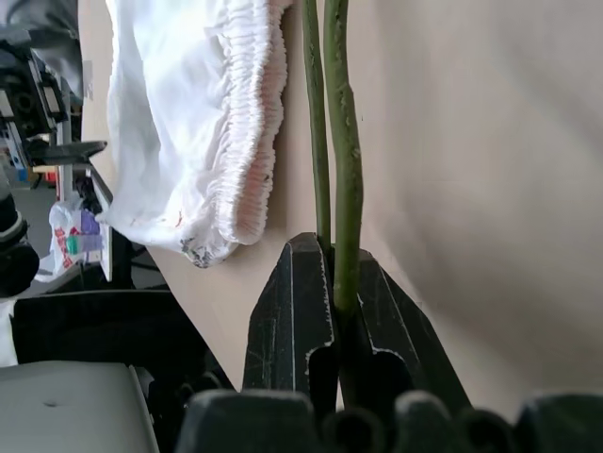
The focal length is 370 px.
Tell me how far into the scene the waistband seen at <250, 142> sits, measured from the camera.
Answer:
15.7 cm
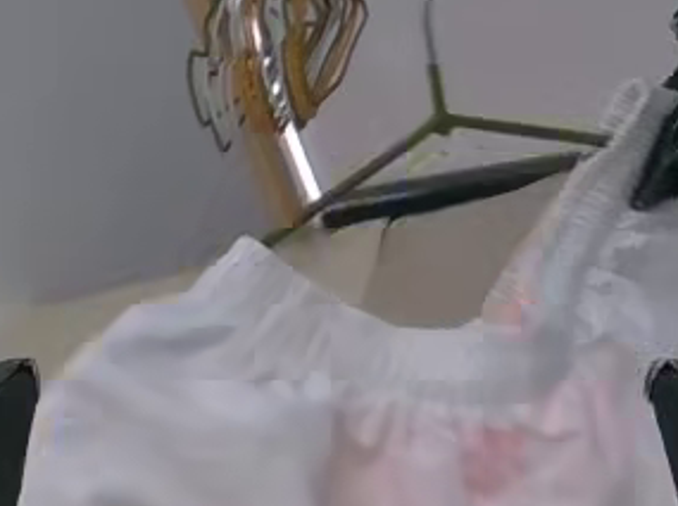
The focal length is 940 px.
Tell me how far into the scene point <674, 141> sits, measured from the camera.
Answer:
33.6 cm
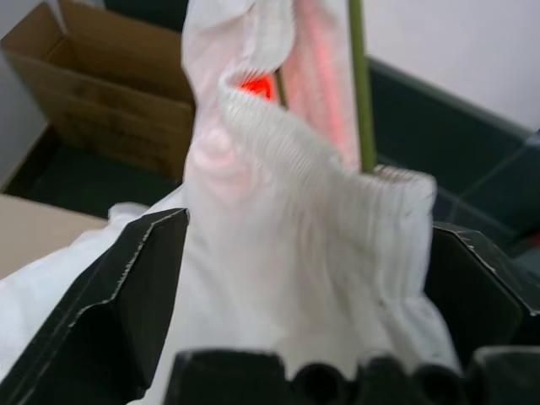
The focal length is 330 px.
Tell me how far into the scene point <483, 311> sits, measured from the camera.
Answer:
6.5 cm
